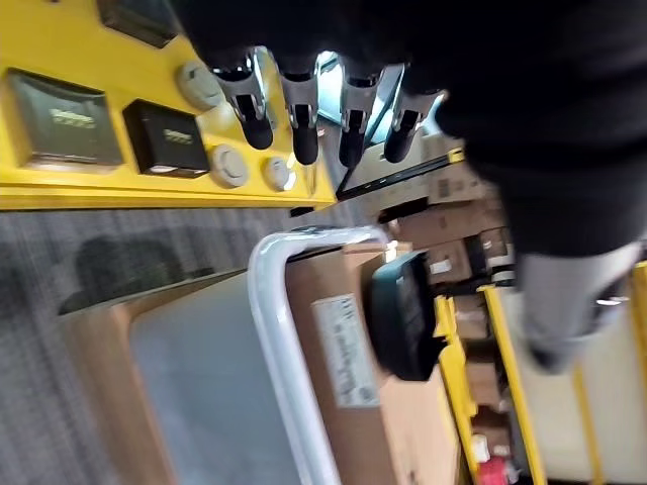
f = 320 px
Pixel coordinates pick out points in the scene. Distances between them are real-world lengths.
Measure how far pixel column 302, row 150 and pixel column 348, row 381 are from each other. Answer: 25.1 centimetres
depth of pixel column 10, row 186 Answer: 40.3 centimetres
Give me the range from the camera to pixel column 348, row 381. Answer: 33.3 centimetres
